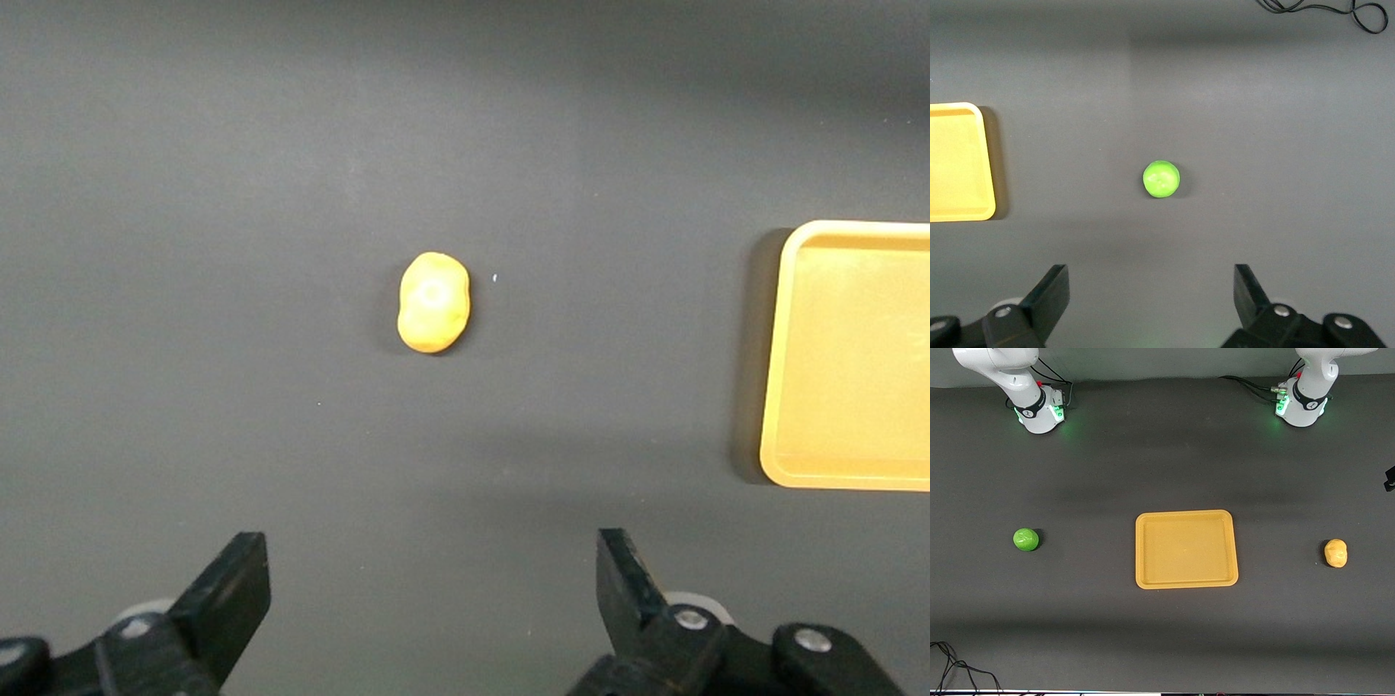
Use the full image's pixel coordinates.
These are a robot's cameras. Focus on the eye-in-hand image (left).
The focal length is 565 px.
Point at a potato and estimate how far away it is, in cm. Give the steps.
Position in the image: (433, 302)
Opposite edges: (434, 252), (434, 352)
Apparent size = 352 − 252 = 100 px
True size ≈ 9.3 cm
Distance from the camera = focal length × true size / apparent size = 565 × 9.3 / 100 = 52.5 cm
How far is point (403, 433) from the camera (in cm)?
58.0
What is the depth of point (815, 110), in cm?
54.0
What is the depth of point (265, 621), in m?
0.608
